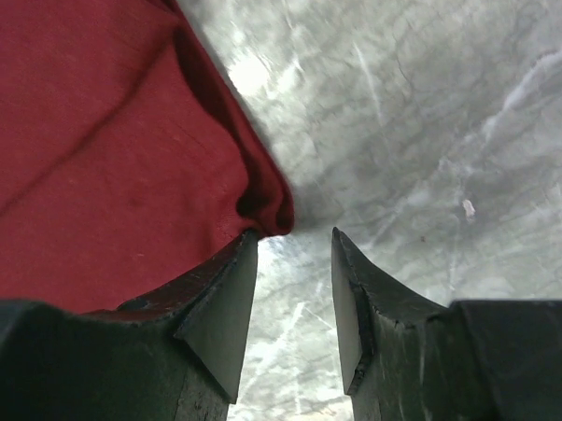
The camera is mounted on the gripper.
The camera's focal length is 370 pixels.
Please say if the maroon cloth at (137, 168) is on the left or right of the tool.
Left.
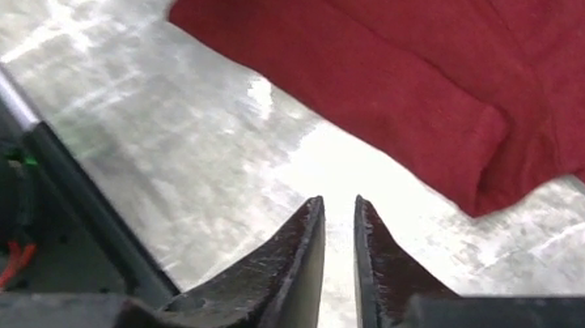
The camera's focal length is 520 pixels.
Please say if the maroon cloth at (518, 13) is on the left or right of the tool.
Right.
